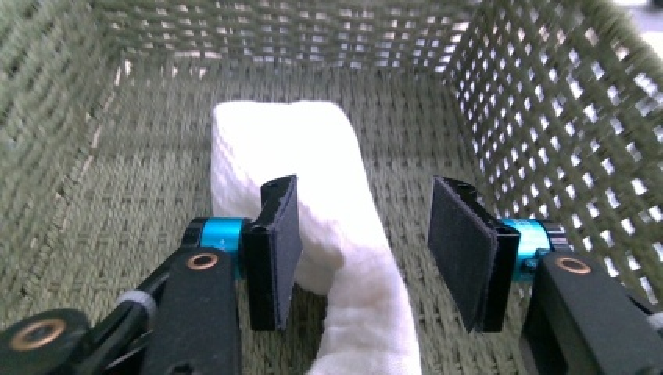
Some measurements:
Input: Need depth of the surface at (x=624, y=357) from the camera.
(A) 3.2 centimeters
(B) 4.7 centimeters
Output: (B)
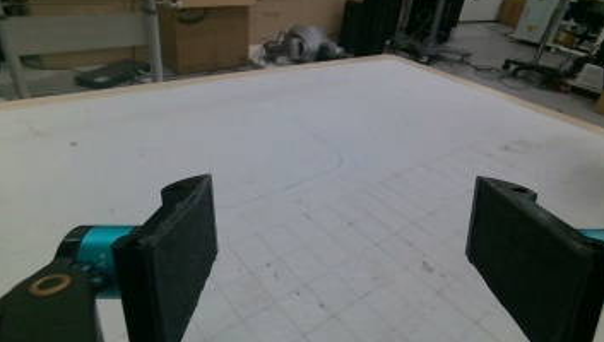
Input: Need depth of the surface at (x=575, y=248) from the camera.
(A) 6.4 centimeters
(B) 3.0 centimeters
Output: (A)
